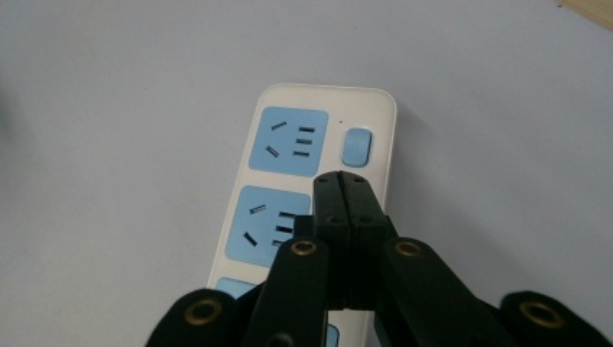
need width of the blue switch at (x=354, y=146) Answer: Approximately 1.1 centimetres.
Tell me the distance from the camera to the strip at (x=318, y=136). Answer: Approximately 14.9 centimetres.
